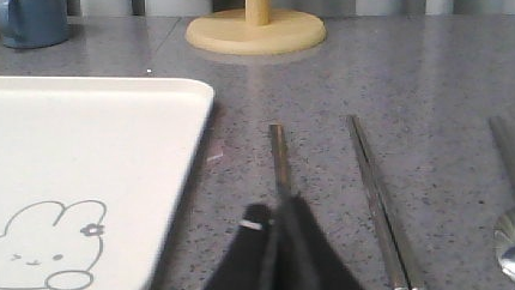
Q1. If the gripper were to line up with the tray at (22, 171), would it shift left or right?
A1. Left

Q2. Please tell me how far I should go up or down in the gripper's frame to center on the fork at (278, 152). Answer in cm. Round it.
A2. 10 centimeters down

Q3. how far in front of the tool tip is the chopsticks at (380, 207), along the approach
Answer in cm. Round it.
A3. 17 centimeters

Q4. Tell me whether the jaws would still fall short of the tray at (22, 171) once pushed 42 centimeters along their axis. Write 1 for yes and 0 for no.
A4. 0

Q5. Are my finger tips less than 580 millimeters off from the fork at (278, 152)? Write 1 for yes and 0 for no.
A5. 1

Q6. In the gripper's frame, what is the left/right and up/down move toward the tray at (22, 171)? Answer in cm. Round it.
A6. 15 centimeters left and 10 centimeters down

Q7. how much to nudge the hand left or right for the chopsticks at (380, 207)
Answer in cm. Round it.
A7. 5 centimeters right

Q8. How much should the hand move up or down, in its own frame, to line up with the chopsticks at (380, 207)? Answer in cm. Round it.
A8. 10 centimeters down

